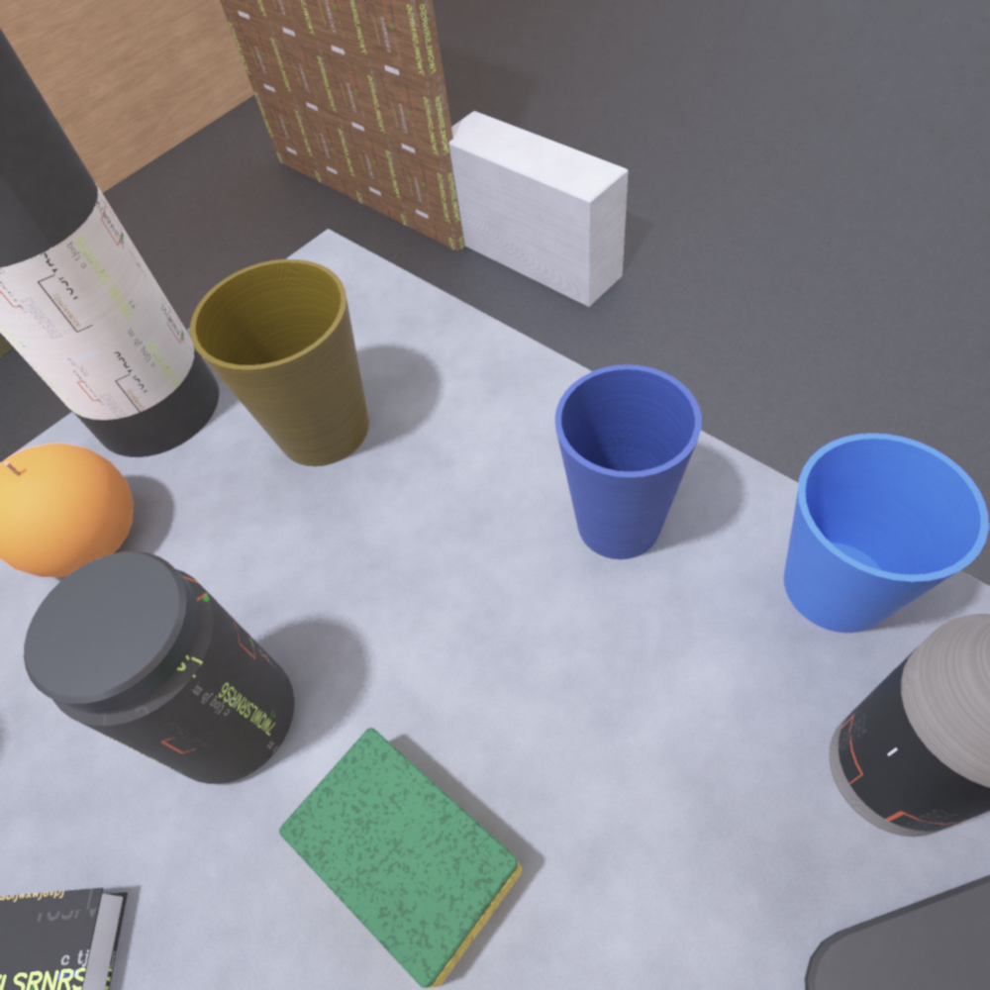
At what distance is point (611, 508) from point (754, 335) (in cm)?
156.9

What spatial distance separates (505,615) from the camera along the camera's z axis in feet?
1.301

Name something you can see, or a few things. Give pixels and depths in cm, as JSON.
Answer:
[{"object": "cup", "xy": [628, 440], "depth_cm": 39.6}, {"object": "jar", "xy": [158, 668], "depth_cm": 26.6}]

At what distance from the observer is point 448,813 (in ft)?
1.035

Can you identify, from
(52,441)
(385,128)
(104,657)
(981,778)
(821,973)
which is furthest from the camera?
(385,128)

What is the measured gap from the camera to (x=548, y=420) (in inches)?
18.46

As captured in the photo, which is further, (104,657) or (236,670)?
(236,670)

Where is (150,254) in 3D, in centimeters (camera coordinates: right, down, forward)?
(-103.7, -72.4, 218.4)

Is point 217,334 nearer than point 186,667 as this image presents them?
No

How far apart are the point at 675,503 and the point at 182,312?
6.369 feet

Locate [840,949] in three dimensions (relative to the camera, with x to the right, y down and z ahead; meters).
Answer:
(0.138, 0.182, 0.291)

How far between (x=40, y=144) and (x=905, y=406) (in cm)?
168.3

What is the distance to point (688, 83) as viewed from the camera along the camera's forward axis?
94.89 inches

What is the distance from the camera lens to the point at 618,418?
0.384 metres

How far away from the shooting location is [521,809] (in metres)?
0.341

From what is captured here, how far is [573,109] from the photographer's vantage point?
94.24 inches

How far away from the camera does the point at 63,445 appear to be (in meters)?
0.417

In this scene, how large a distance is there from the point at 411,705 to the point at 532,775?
7.1 centimetres
